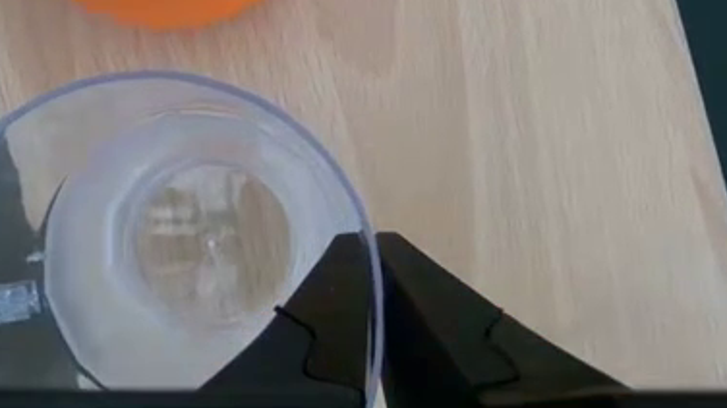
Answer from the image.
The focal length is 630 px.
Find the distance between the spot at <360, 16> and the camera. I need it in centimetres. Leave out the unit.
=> 16.8
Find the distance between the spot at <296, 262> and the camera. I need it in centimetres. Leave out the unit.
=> 17.0
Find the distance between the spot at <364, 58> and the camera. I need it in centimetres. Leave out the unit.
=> 16.9
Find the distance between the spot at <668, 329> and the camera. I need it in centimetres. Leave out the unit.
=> 19.1
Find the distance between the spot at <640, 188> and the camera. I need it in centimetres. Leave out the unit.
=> 18.6
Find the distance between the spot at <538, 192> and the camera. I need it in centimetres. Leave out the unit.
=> 18.1
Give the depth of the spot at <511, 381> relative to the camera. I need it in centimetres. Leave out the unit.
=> 6.1
